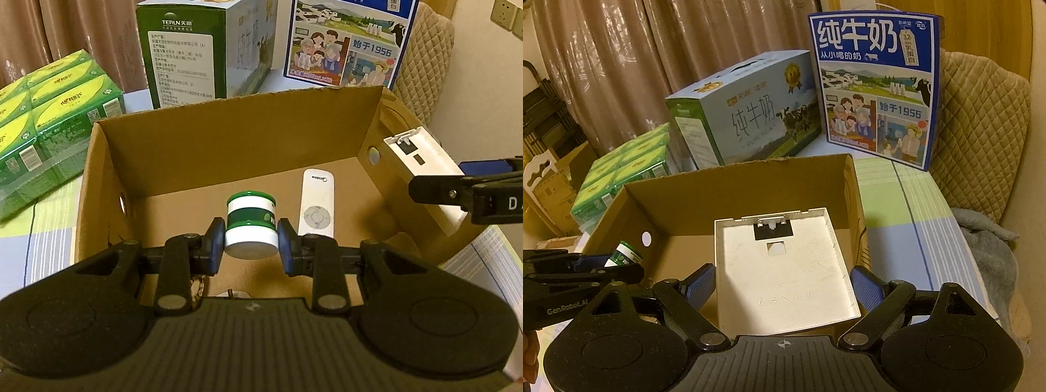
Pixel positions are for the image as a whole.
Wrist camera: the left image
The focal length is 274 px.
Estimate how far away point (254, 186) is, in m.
0.348
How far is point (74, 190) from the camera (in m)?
0.323
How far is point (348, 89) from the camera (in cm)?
29.3
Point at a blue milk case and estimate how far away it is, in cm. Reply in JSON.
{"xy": [351, 16], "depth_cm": 41.9}
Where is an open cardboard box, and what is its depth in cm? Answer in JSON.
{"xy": [223, 130], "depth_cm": 28.3}
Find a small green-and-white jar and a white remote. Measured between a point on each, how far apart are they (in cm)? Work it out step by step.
Small green-and-white jar: pixel (250, 227), depth ≈ 13.7 cm
White remote: pixel (317, 205), depth ≈ 31.6 cm
Offset in the image plane ≈ 8.1 cm
Depth offset = 31.6 - 13.7 = 17.9 cm
Distance = √(offset in the image plane² + depth offset²) = √(8.1² + 17.9²) = 19.6 cm
